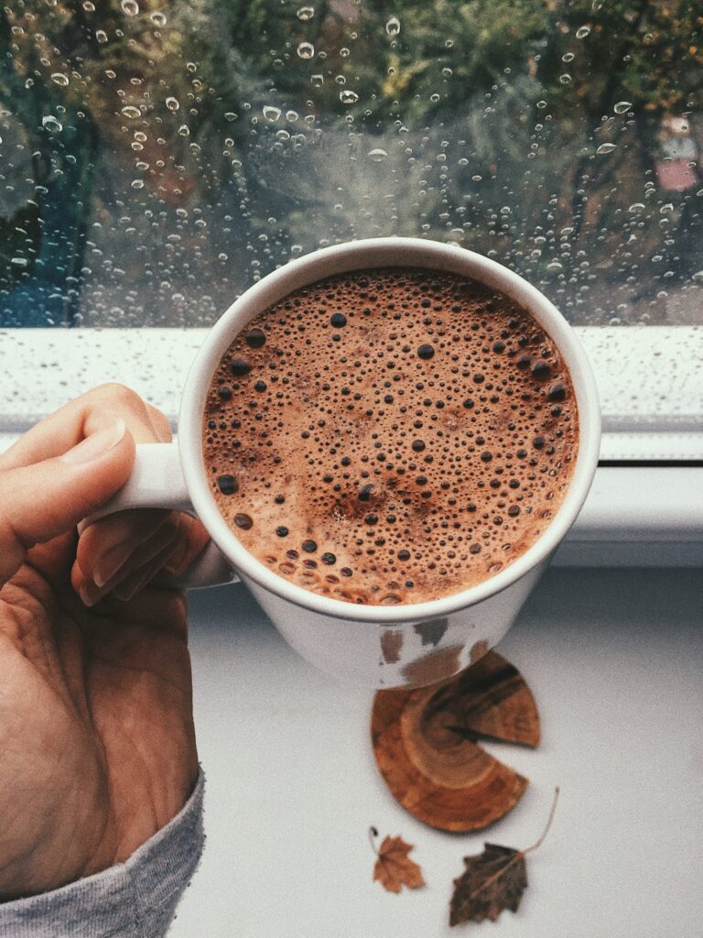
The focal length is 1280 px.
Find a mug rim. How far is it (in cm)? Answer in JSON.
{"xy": [377, 260], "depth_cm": 28.4}
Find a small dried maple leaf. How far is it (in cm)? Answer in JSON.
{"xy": [492, 881], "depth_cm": 40.0}
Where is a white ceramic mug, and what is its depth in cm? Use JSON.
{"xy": [337, 620], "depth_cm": 24.9}
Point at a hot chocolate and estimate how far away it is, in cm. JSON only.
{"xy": [391, 434], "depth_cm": 27.4}
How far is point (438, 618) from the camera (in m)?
0.247
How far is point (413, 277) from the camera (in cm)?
28.6
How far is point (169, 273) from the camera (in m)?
0.378
